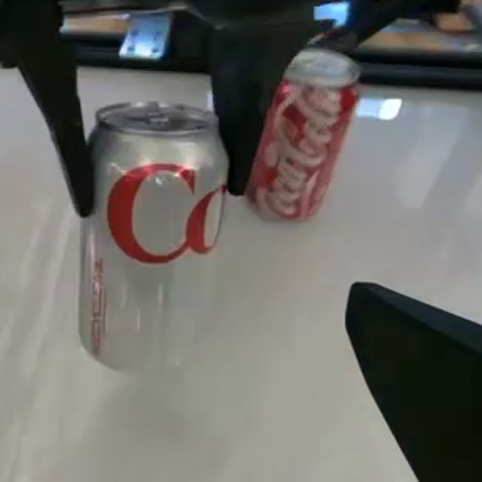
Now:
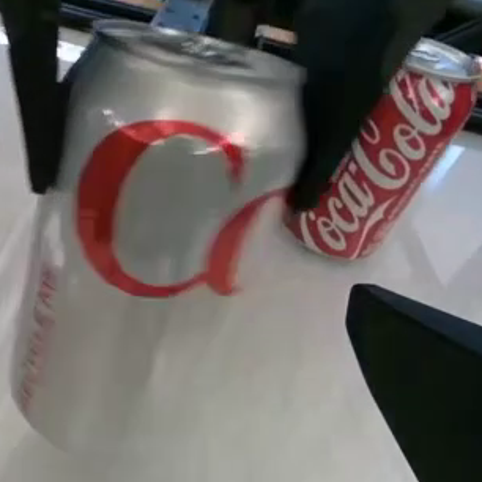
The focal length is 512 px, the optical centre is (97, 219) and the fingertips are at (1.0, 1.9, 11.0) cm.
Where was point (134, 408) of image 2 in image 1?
[168, 337]
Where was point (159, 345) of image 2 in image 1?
[173, 291]
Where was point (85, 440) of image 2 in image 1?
[145, 364]
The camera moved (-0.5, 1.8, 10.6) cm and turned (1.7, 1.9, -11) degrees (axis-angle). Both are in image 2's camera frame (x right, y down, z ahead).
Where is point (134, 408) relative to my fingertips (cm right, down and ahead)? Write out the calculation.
In image 1: (168, 337)
Lens distortion: small
Corrected for the turn = (168, 337) rotated by (-1.7, -1.9, 11) degrees = (126, 362)
Disparity in y = 362 - 408 = -46 px
Pixels from centre = 362 - 219 = 143 px
Depth = (focal length * move down - pixels from centre * move ahead) / disparity = (512 * 1.8 - 143 * 10.6) / (-46) = (921.6 - 1515.8) / (-46) = -594.2 / (-46) = 12.9 cm
Right of the camera = (x - centre x) * depth / focal length = (134 - 97) * 12.9 / 512 = 0.9 cm
Down from the camera = (y - centre y) * depth / focal length = (408 - 219) * 12.9 / 512 = 4.8 cm
Offset = (right, down, depth) - fingertips = (0.9, 4.8, 12.9) - (1.0, 1.9, 11.0) = (-0.1, 2.9, 1.9) cm
If I closed now, would that point be between the fingertips? no
